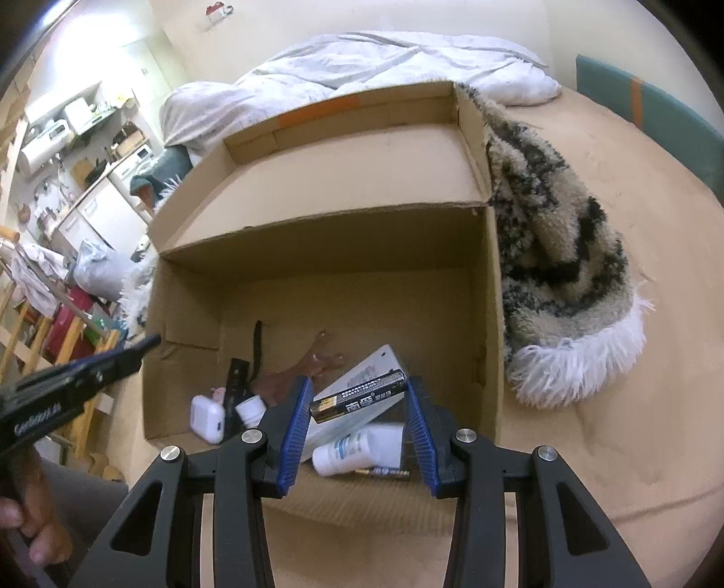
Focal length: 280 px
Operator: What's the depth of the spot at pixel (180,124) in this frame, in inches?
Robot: 15.9 in
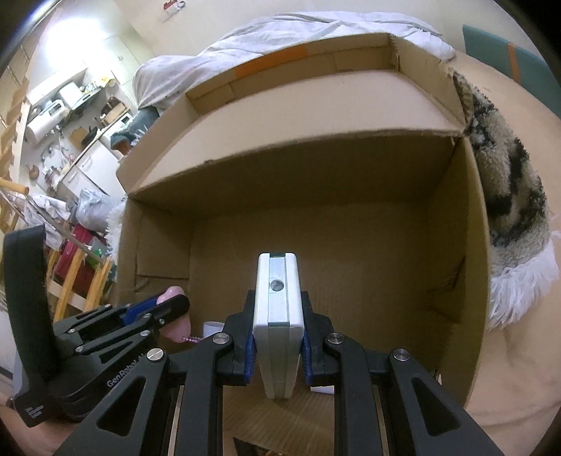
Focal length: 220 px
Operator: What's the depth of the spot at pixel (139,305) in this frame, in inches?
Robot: 6.0 in
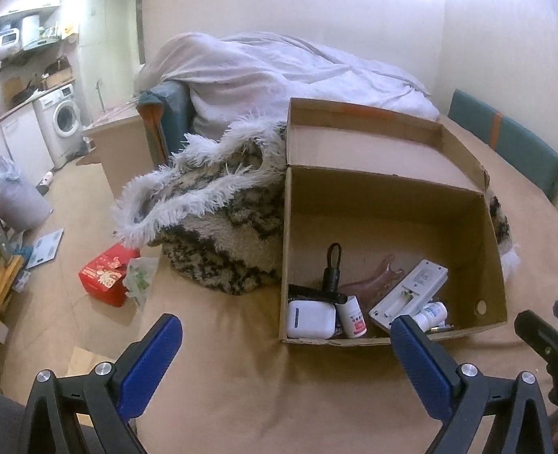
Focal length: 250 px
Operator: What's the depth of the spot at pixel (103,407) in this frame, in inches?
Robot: 1.7 in
